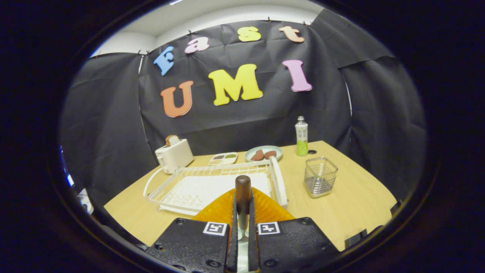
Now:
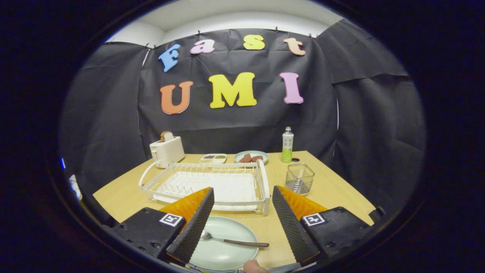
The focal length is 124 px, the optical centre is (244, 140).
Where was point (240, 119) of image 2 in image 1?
[247, 114]
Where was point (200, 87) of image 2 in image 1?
[201, 85]
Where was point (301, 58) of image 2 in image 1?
[300, 45]
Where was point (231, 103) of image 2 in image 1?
[235, 98]
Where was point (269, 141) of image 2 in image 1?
[282, 134]
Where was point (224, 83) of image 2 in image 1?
[225, 78]
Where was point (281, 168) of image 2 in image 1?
[297, 163]
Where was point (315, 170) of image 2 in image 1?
[336, 163]
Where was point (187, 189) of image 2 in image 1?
[193, 197]
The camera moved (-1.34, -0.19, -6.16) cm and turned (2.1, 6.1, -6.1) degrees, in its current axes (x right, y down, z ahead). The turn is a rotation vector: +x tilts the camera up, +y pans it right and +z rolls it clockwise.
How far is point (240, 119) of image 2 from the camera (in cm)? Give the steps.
In image 1: (247, 114)
Lens distortion: small
Without the rotation = (247, 114) rotated by (-2.1, -6.1, 6.1) degrees = (236, 118)
Shift in x = 236 − 240 = -4 px, too small to triangulate
Depth by eye ≈ 90.4 cm
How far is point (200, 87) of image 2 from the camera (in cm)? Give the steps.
In image 1: (201, 85)
Lens distortion: too large to triangulate
Depth by eye ≈ 83.9 cm
